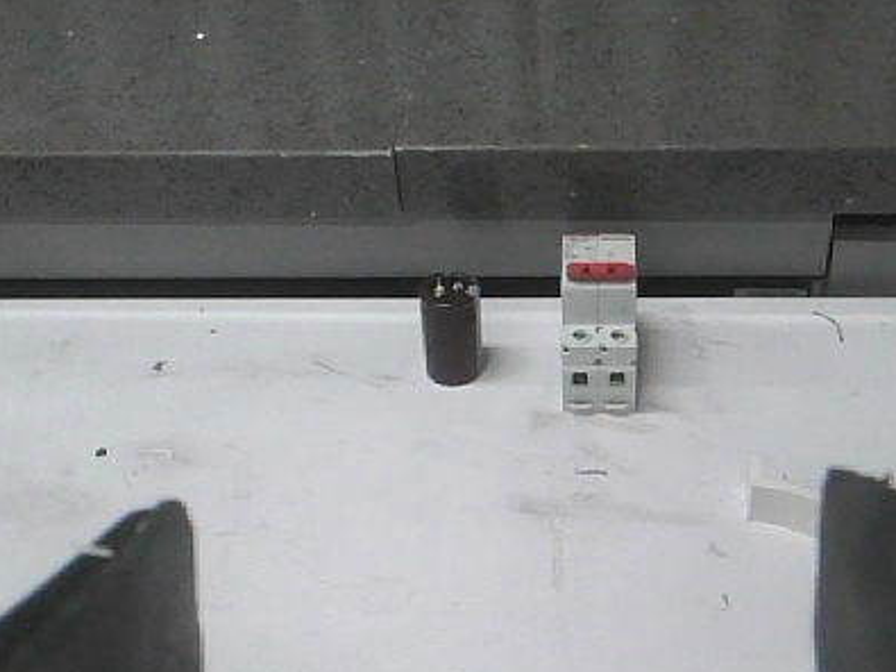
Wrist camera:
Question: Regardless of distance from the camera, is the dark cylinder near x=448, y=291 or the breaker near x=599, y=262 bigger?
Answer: The breaker

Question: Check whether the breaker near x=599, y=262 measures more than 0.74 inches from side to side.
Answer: Yes

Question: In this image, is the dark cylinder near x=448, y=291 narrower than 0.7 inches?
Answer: No

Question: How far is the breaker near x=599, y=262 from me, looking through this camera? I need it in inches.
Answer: 20.5 inches

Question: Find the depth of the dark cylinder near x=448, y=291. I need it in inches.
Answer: 21.3 inches

